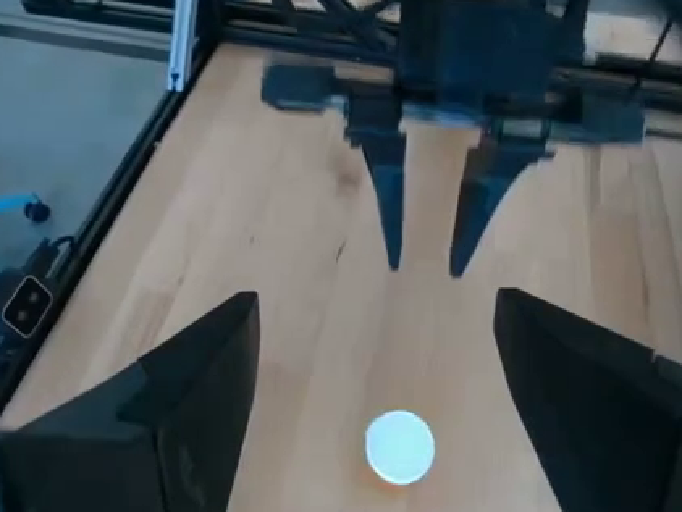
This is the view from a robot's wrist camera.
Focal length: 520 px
[INFO] grip width for the white round cap at [398, 436] (mm): 46
[INFO] the white round cap at [398, 436] observed depth (mm): 353
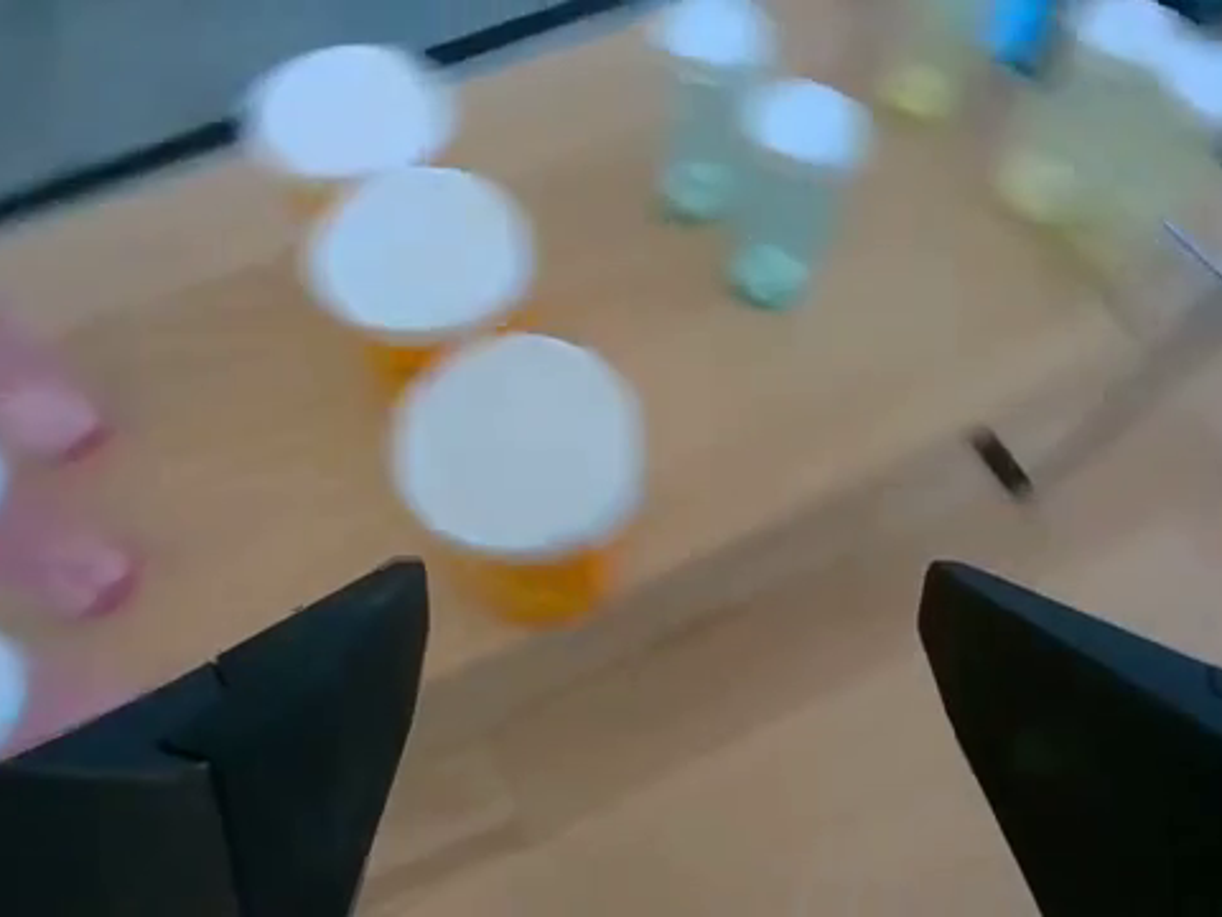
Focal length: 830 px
[INFO] grip width for the small greenish bottle at [805, 126] (mm): 28
[INFO] the small greenish bottle at [805, 126] observed depth (mm): 201
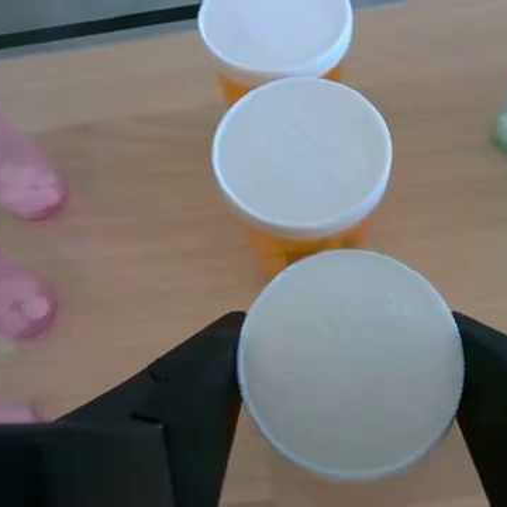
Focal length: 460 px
[INFO] the white cap at [352, 347] observed depth (mm): 92
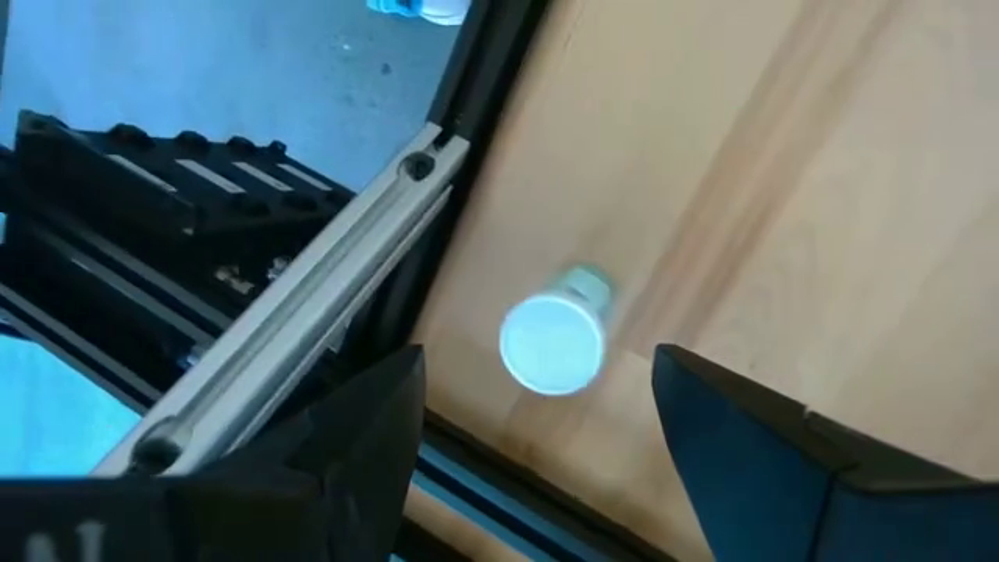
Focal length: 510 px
[INFO] the white round cap at [553, 341] observed depth (mm): 132
